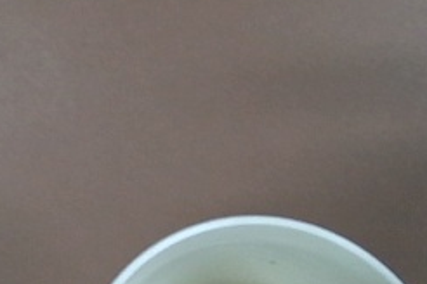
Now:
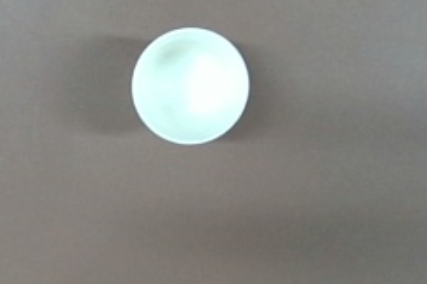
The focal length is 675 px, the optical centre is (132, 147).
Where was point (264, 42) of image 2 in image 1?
[191, 153]
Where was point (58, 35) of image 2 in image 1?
out of view
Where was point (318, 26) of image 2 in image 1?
[260, 121]
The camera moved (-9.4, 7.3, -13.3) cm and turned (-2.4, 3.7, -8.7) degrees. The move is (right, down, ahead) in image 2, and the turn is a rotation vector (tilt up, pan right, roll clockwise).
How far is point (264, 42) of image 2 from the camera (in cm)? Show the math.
In image 1: (191, 153)
Lens distortion: small
With the camera's turn undone = (191, 153) rotated by (2.4, -3.7, 8.7) degrees = (148, 130)
Parallax in x = 148 - 264 = -116 px
Pixels from centre = 148 - 132 = 16 px
Depth = (focal length × move right - pixels from centre × move ahead) / parallax = (675 × (-9.4) - 16 × (-13.3)) / (-116) = (-6345 - (-212.8)) / (-116) = -6132.2 / (-116) = 52.9 cm
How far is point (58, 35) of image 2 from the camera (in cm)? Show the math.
In image 1: out of view, so can't triangulate
Depth by eye ≈ 52.2 cm
